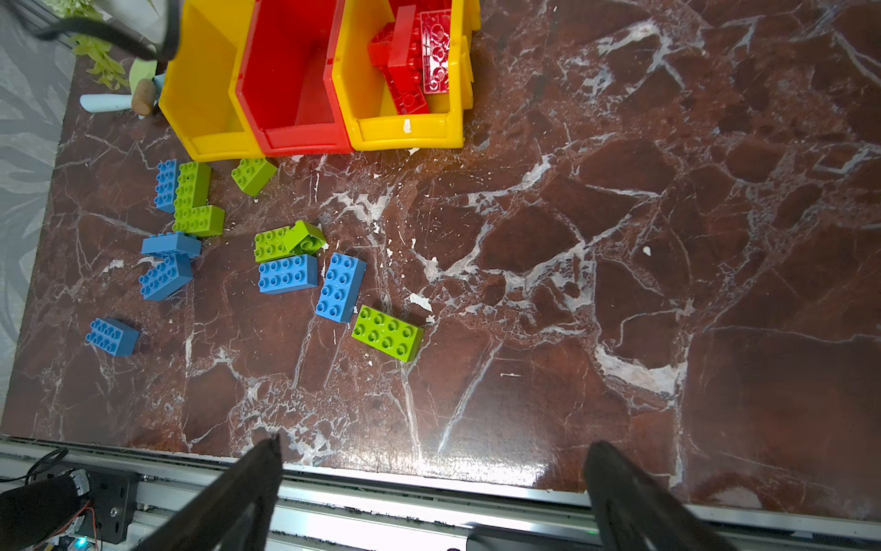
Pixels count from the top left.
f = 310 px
To aim straight at the red bin at column 291, row 71, how far up or down in the gripper's frame should the gripper travel?
Just 12.9 cm up.
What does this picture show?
Blue and green toy bricks are scattered on a brown marble-patterned surface near yellow and red bins, one of which holds red bricks.
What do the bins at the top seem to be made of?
Plastic
